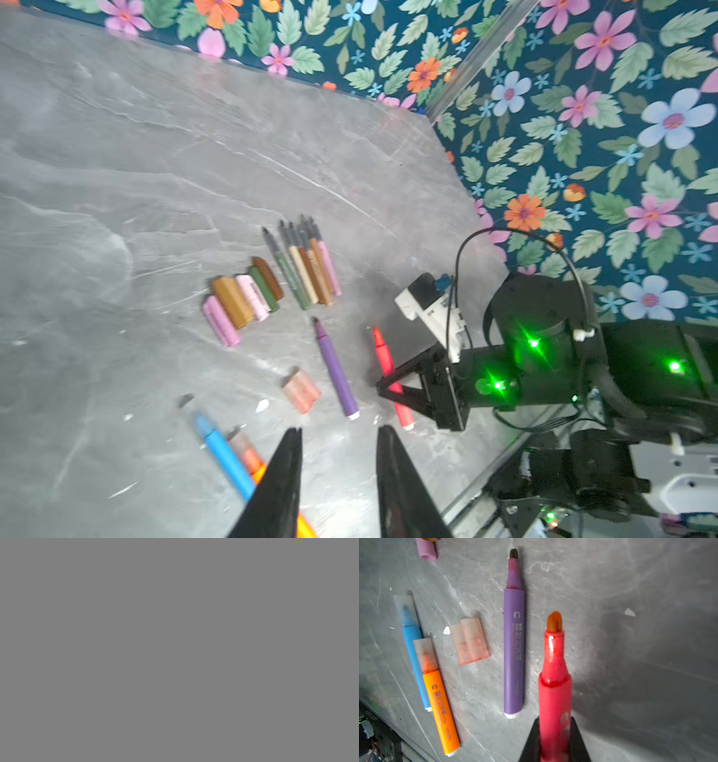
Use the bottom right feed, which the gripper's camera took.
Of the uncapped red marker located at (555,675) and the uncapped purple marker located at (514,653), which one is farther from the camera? uncapped purple marker
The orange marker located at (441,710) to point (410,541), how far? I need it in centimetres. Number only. 18.2
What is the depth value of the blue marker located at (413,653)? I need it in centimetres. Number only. 18.3
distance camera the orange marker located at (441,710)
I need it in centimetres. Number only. 18.4
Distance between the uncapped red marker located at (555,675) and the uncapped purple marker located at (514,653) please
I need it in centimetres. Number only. 6.1
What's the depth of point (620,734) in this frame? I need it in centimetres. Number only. 9.6
